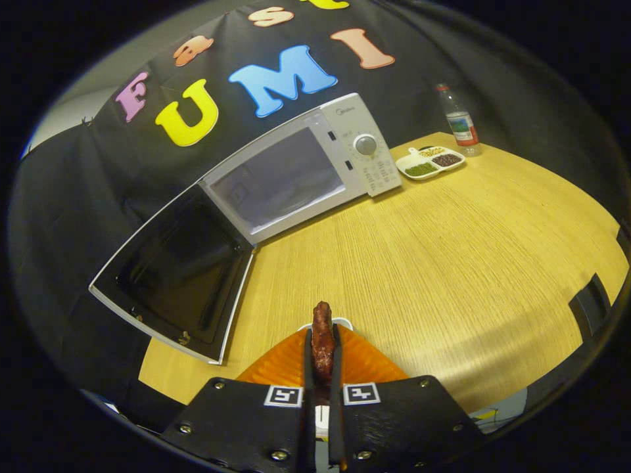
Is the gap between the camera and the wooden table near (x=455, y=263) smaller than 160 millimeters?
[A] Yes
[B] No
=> B
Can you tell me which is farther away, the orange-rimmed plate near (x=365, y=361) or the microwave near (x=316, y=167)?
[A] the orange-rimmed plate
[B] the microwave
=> B
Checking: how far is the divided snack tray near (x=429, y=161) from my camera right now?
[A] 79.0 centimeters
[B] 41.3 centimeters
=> B
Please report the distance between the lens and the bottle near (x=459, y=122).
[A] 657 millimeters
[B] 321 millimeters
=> B
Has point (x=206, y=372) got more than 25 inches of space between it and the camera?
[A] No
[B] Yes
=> A
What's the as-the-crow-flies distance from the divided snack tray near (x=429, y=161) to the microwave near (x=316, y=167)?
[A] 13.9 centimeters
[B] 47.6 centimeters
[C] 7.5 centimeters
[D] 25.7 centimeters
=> D
